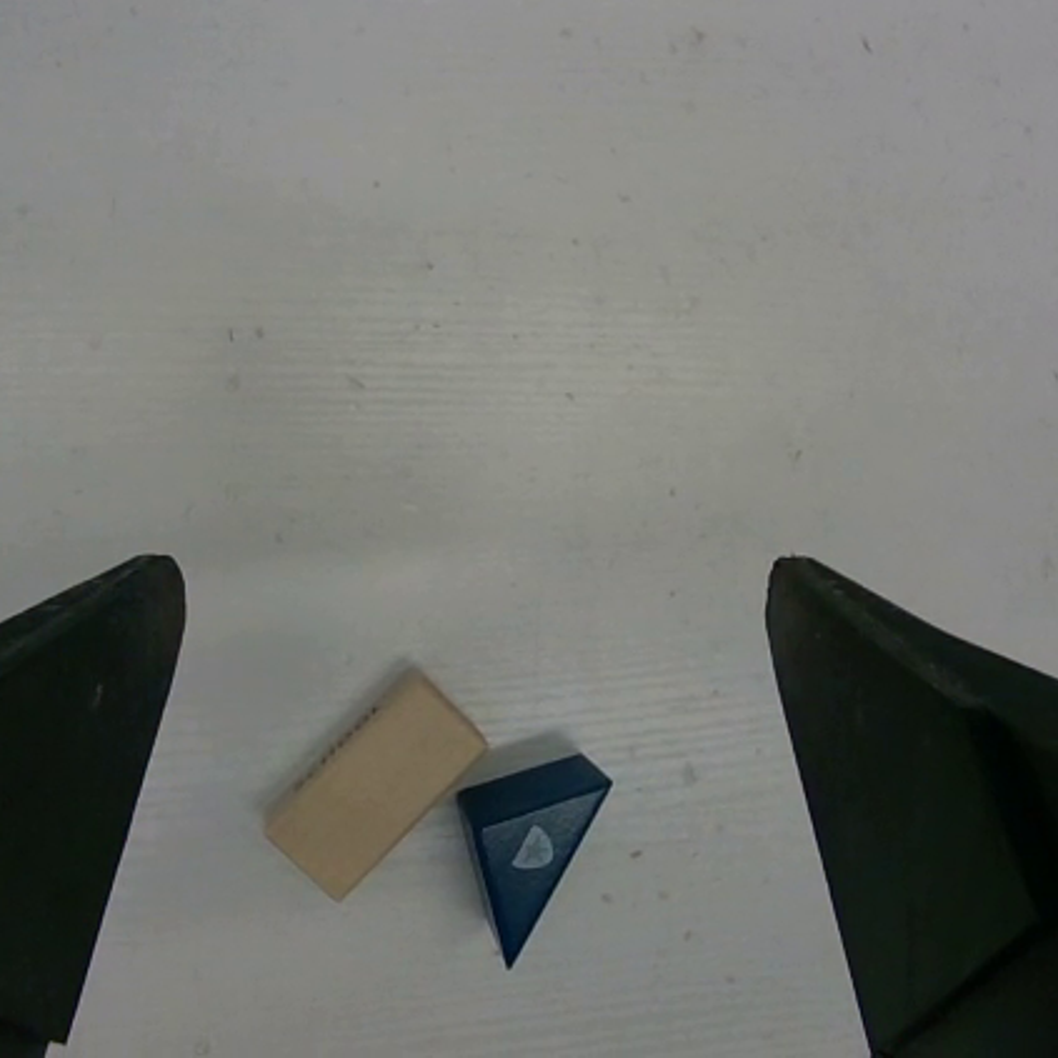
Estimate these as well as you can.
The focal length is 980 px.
Input: Jaw opening for the long tan block at (411, 746)?
Output: 3.1 centimetres.
Input: Compute the depth of the long tan block at (411, 746) in camera coordinates.
Output: 27.1 centimetres.
Input: How far would I have to move to get from the blue block at (529, 819) to the long tan block at (411, 746) in a straight line?
Output: 3.8 centimetres.
Input: I need the length of the long tan block at (411, 746).
Output: 6.0 centimetres.
Input: If I'm looking through this camera, how far away is the blue block at (529, 819)?
Output: 26.2 centimetres.
